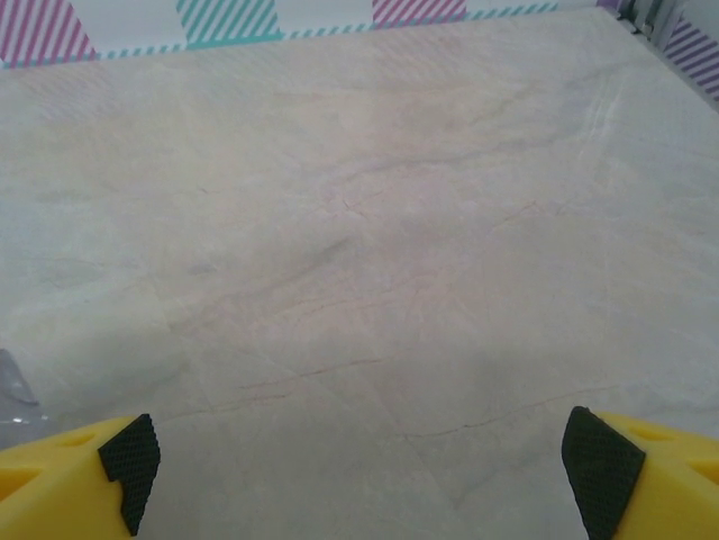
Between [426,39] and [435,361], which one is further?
[426,39]

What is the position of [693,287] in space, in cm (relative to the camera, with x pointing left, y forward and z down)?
(-15.2, 19.6, 0.7)

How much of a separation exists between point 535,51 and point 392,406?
0.310m

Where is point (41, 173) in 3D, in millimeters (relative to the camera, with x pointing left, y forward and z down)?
(201, 281, -63)

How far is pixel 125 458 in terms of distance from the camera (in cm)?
8.2

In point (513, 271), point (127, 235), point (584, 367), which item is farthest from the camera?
point (127, 235)

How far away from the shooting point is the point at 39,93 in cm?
34.8

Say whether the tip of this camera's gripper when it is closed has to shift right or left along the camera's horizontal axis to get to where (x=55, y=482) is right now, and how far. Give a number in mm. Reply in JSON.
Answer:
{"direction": "left", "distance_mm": 46}

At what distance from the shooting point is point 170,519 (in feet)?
0.493

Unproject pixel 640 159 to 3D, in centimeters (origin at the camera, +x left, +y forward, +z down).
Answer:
(-16.6, 25.4, -6.5)

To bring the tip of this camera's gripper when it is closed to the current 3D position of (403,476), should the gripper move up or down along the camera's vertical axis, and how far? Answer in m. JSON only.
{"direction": "down", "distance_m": 0.037}

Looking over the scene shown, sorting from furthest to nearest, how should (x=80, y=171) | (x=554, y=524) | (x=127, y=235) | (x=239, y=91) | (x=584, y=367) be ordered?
(x=239, y=91)
(x=80, y=171)
(x=127, y=235)
(x=584, y=367)
(x=554, y=524)

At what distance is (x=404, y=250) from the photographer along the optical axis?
0.221m

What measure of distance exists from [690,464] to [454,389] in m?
0.107

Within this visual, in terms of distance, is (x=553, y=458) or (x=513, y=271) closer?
(x=553, y=458)

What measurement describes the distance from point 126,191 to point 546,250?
239 millimetres

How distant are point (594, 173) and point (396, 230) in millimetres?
120

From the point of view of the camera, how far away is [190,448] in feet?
0.541

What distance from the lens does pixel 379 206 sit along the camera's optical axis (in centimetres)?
24.2

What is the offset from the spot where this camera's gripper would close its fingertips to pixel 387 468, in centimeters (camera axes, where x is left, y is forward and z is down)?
(-1.0, 6.3, 3.5)

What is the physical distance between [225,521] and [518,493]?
0.100 metres

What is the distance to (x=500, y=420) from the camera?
6.48 inches

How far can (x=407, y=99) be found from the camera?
0.308 metres

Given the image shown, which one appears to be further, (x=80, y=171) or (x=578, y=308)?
(x=80, y=171)

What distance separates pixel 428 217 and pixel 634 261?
100 mm

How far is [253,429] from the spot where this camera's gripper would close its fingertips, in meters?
0.089

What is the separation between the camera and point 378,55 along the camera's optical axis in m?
0.352
